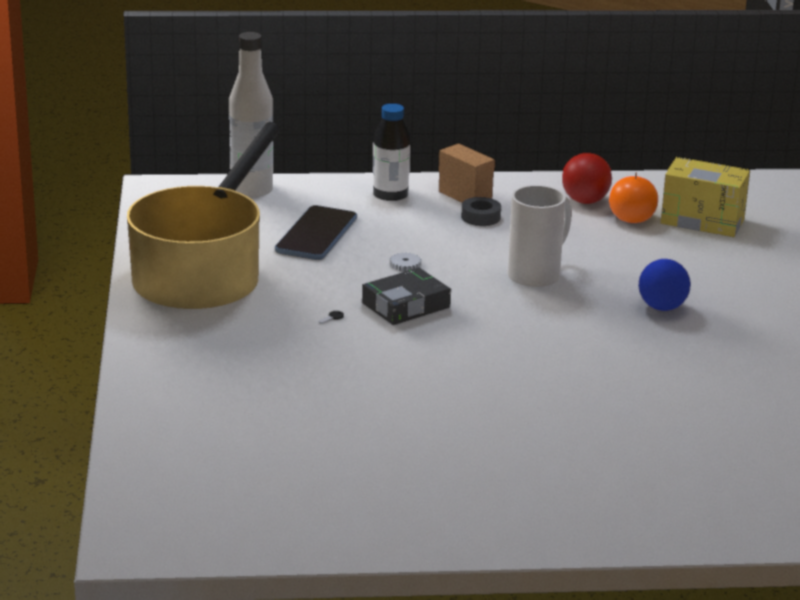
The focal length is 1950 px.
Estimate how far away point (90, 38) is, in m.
5.370
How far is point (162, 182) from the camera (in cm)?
280.9
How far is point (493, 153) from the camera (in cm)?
319.8
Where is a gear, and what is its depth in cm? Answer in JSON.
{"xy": [405, 261], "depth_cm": 259.0}
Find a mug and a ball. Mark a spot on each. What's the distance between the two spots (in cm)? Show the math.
Mug: pixel (537, 234), depth ≈ 251.6 cm
Ball: pixel (664, 284), depth ≈ 246.0 cm
Gap across the image ≈ 16.9 cm
Depth gap = 251.6 − 246.0 = 5.6 cm
Total distance = √(gap across the image² + depth gap²) = √(16.9² + 5.6²) = 17.8 cm
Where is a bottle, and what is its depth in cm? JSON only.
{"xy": [251, 116], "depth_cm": 271.5}
